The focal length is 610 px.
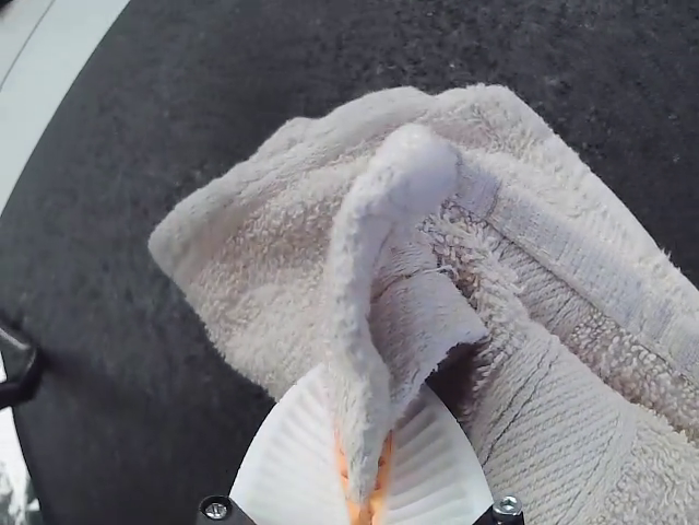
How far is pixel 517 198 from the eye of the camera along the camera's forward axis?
14.9cm

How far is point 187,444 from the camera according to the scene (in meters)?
0.214

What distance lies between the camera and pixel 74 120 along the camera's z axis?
0.328 m

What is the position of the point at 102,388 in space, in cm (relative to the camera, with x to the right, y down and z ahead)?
(-11.8, 5.2, 25.2)

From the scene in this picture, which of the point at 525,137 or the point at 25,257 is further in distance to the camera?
the point at 25,257

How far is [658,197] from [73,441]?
273 millimetres

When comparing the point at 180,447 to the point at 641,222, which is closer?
the point at 641,222

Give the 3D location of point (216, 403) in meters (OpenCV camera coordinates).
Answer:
(-0.051, 0.046, 0.210)

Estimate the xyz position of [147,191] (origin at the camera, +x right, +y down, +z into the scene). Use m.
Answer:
(-0.096, -0.038, 0.260)

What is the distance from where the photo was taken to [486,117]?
0.162 metres

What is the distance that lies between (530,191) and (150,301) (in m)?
0.165

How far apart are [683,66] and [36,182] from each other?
1.206 feet

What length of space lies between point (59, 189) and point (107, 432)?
0.513 ft

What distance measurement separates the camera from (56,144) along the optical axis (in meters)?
0.336

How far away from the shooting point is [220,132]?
0.241 metres

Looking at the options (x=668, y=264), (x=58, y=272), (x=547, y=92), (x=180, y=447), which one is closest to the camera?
(x=668, y=264)

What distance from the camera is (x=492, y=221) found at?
0.494 ft

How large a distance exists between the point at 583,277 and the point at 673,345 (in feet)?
0.098

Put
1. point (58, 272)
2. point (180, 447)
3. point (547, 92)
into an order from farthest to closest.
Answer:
point (58, 272) → point (180, 447) → point (547, 92)

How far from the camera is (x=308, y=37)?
226 mm

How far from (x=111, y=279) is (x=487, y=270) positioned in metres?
0.187

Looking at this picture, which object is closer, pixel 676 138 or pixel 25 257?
pixel 676 138

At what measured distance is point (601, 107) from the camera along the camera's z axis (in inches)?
6.11
